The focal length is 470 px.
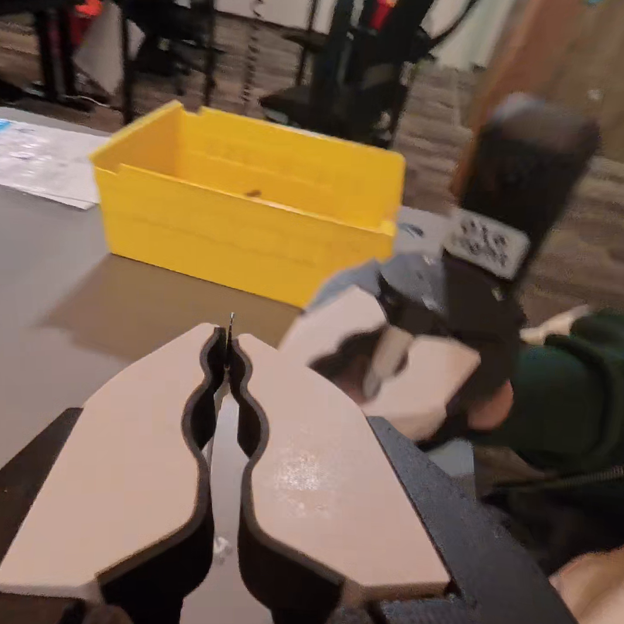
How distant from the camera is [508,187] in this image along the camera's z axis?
0.235 meters

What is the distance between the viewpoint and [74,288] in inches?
16.54

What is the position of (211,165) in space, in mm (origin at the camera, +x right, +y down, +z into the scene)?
(-134, -182, 611)

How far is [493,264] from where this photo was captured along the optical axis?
267 mm

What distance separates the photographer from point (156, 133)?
53.4cm

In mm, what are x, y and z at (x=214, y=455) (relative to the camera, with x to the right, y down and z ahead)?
(-69, 100, 310)

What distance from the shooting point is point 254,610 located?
0.772 feet

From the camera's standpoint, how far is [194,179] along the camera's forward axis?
62.2 centimetres

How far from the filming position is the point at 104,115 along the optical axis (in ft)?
9.802

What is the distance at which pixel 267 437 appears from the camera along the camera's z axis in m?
0.087

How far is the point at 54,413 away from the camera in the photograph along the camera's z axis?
11.90 inches

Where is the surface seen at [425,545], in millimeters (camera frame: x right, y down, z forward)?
(16, 35, 69)

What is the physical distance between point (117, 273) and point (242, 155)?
0.235 metres

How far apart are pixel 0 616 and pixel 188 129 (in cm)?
61.4
